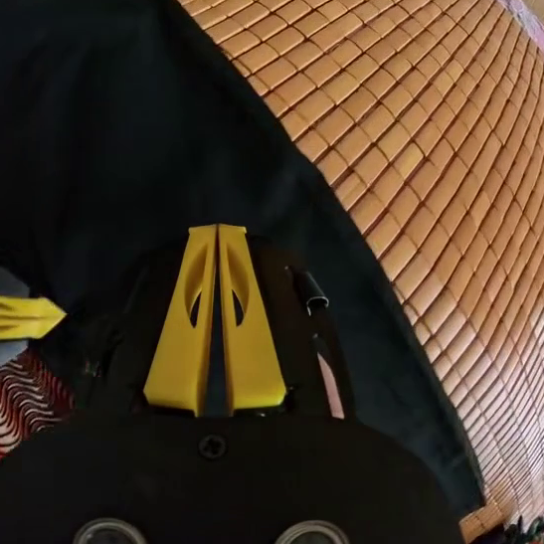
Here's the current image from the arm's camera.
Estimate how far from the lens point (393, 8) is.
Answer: 9.4 in
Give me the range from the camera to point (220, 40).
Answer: 8.1 in
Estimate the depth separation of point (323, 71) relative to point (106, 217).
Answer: 1.3 in
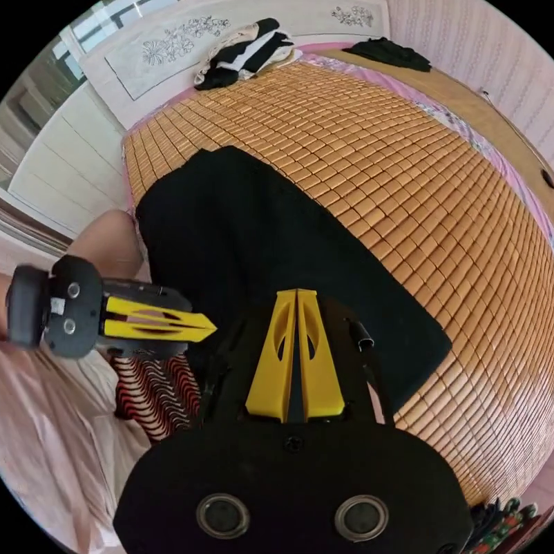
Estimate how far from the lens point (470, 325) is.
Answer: 8.3 in
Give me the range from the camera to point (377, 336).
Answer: 9.1 in
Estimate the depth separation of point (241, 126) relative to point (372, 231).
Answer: 5.3 in
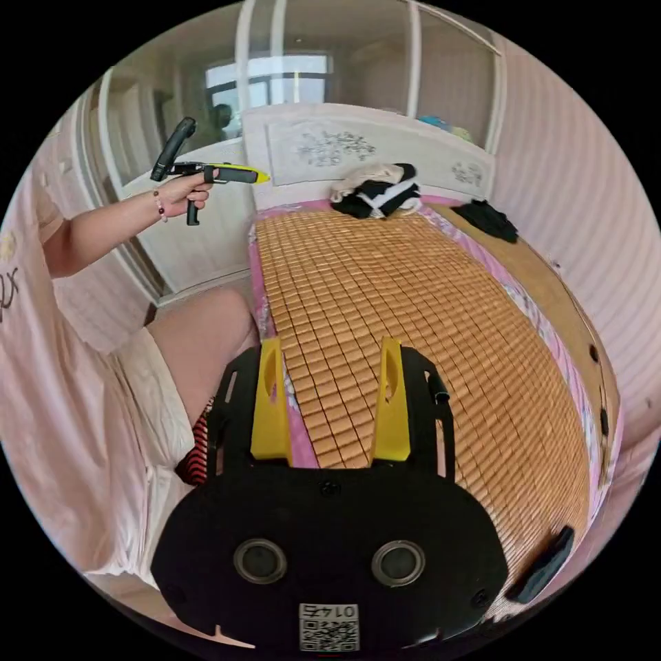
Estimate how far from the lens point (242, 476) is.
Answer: 1.8 in
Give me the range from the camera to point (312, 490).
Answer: 1.7 in
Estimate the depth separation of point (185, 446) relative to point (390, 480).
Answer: 6.5 in
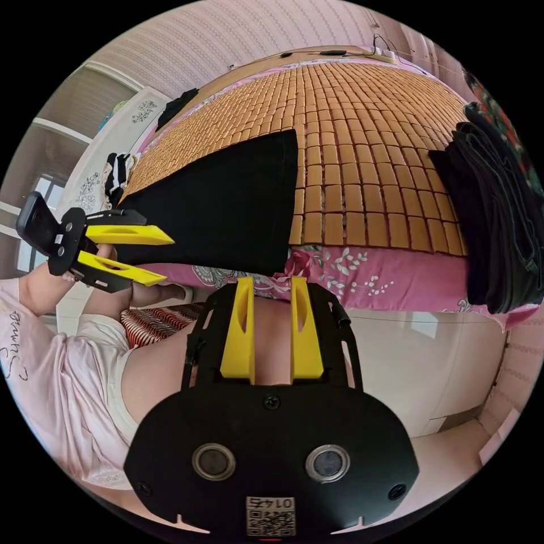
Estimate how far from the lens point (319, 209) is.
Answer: 8.1 in
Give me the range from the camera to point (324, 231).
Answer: 7.9 in
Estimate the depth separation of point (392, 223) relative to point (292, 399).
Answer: 4.8 in
